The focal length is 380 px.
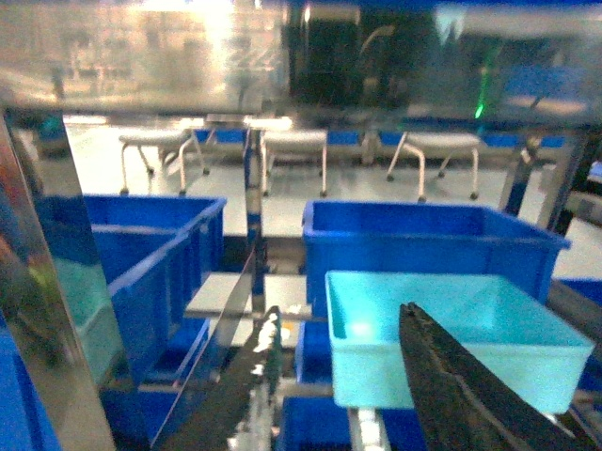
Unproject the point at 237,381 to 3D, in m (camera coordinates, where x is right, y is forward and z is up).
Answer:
(-0.014, 0.072, -0.028)

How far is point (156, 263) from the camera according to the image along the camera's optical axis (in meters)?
0.501

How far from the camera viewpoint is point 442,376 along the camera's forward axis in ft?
0.250

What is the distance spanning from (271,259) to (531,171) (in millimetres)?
675

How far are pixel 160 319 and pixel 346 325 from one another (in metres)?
0.305

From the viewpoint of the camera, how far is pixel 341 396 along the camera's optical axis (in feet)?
1.678

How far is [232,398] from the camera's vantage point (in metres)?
0.068

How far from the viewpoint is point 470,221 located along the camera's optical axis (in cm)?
88.3

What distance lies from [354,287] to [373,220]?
22.5 cm

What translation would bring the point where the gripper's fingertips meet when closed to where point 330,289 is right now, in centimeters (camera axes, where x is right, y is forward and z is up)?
(2.8, 57.9, -7.8)

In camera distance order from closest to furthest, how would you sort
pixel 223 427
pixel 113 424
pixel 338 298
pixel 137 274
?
pixel 223 427 → pixel 113 424 → pixel 137 274 → pixel 338 298

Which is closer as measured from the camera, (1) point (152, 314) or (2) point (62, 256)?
(2) point (62, 256)

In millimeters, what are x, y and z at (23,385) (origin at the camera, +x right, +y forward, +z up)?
(-245, 324, -131)

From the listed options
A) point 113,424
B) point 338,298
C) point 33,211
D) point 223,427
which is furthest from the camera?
point 338,298

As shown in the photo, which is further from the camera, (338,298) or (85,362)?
(338,298)

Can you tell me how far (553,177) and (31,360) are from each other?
0.999 m

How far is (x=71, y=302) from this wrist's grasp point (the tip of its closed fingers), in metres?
0.175

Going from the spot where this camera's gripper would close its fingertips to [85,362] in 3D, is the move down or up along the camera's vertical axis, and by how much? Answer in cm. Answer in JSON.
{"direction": "down", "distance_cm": 5.3}

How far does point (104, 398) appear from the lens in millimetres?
242

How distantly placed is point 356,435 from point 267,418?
50.7 cm

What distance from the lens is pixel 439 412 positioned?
0.079m

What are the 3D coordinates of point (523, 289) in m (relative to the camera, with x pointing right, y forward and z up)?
(0.427, 0.757, -0.113)

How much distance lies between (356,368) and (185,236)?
13.41 inches

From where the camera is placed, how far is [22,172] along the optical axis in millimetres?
169

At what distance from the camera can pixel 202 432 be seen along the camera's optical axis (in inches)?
2.41

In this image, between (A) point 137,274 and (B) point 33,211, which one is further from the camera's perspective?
(A) point 137,274

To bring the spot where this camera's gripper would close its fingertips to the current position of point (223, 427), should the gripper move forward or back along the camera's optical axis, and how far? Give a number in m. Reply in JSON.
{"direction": "back", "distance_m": 0.038}
